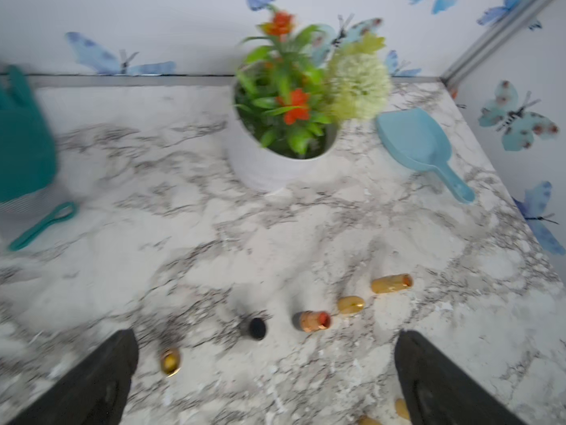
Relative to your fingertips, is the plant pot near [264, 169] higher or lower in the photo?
The plant pot near [264, 169] is higher in the photo.

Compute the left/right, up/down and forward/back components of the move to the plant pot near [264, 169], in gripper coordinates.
The TCP reaches the plant pot near [264, 169] after a tool-frame translation of 0.1cm to the right, 2.8cm down and 20.9cm forward.

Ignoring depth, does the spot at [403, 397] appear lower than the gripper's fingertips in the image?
Yes.

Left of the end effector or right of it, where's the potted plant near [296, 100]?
Pretty sure it's right.

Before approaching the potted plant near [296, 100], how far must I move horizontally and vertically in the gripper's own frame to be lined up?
Move the gripper 2.8cm to the right and 4.7cm up.

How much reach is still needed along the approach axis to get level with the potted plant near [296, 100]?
Around 17.0cm to go.

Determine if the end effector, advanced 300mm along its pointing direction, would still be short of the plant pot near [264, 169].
No

